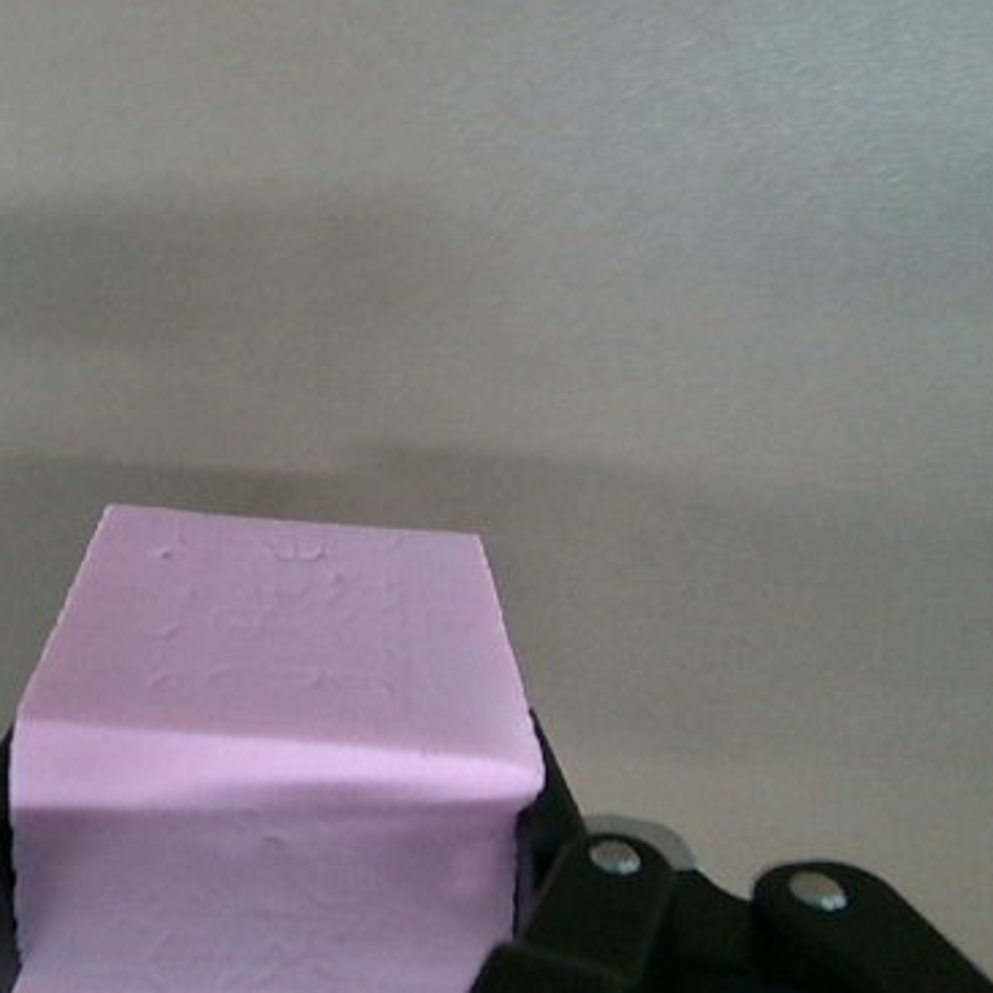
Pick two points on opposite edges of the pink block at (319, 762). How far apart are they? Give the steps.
Actual span ≈ 6.1 cm
Opposite edges: (12, 762), (538, 762)
Span in pixels = 538 - 12 = 526 px
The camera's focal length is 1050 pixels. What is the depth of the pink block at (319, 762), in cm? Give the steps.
Depth = focal length × actual span / span in pixels = 1050 × 6.1 / 526 = 12.2 cm
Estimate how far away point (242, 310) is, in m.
0.229
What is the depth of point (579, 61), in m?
0.217
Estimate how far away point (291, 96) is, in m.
0.221
